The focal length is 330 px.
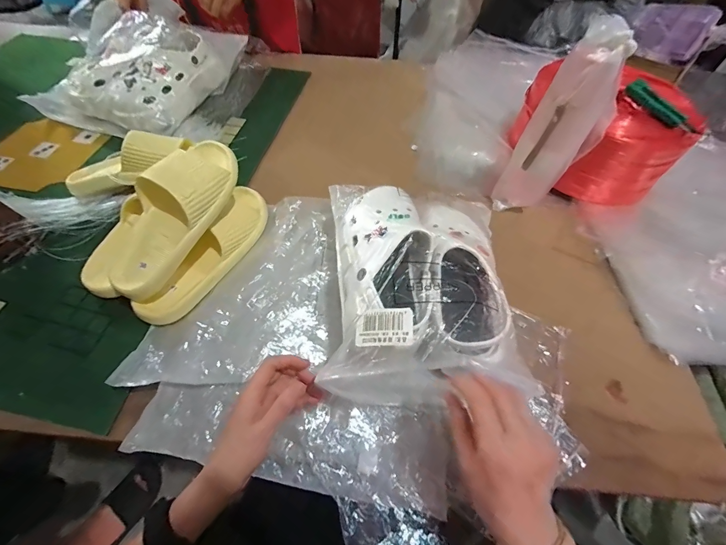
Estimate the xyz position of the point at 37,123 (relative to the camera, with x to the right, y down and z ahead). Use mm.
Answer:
(-677, -309, 678)

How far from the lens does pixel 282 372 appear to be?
0.372 m

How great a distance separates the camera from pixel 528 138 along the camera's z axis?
49.7cm

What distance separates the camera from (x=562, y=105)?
1.436 feet

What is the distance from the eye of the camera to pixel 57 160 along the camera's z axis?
2.187 feet

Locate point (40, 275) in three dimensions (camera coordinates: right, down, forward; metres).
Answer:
(-0.488, 0.004, 0.494)

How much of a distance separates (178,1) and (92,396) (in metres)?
0.917

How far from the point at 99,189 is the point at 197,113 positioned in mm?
257

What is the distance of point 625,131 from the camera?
0.532 m

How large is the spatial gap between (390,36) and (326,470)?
227.9 cm

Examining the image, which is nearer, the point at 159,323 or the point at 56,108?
the point at 159,323

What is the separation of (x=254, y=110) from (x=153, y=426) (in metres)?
0.644

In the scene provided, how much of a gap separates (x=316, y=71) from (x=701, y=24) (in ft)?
5.272

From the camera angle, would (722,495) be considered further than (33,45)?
No

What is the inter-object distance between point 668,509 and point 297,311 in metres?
0.583

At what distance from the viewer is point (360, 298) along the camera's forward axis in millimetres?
375

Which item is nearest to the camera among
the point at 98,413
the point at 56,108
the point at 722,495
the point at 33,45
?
the point at 722,495

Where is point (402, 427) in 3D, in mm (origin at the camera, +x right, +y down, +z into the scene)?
(46, 181, 381)

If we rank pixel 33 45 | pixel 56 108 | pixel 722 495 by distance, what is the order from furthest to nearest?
pixel 33 45 → pixel 56 108 → pixel 722 495

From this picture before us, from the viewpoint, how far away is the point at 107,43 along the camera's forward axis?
26.02 inches

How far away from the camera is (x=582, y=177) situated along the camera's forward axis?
23.00 inches

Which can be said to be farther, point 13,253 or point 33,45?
point 33,45

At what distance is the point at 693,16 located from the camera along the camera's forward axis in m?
1.296
